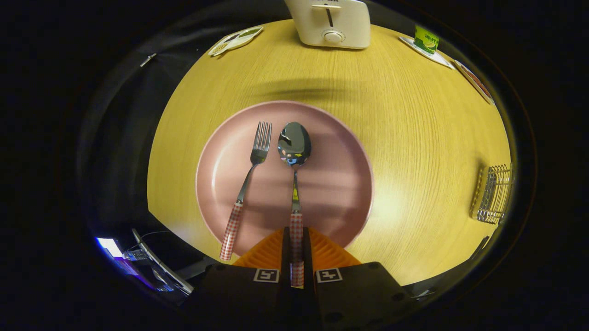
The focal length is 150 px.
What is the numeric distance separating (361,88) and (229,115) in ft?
0.66

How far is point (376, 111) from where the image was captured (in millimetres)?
156

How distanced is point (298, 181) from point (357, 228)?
8.7 centimetres

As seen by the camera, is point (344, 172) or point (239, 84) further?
point (239, 84)

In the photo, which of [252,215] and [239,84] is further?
[239,84]

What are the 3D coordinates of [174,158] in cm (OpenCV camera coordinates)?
(-25.8, -3.1, 23.4)

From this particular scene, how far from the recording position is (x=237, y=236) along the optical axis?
0.17 metres

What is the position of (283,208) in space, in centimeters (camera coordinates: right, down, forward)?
(-1.8, 5.0, 17.1)

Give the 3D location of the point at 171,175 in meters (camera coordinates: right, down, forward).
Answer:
(-0.265, 0.010, 0.232)

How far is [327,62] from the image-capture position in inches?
6.98

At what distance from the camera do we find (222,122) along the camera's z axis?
0.681 ft

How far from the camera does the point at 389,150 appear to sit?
15.1 cm

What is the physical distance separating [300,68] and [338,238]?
0.28 m

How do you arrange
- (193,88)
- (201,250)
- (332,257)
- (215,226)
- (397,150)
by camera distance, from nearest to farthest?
1. (332,257)
2. (397,150)
3. (215,226)
4. (201,250)
5. (193,88)

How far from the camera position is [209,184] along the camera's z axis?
0.594ft

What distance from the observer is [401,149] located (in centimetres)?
14.7

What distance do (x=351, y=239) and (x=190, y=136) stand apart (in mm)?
315

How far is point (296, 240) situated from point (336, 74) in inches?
9.71

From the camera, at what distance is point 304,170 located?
16.8 cm

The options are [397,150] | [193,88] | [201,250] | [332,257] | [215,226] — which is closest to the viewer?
[332,257]

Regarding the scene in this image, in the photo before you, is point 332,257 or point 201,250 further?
point 201,250

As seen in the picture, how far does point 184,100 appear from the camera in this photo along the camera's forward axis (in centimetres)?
25.0

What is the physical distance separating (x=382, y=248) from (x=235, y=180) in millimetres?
216
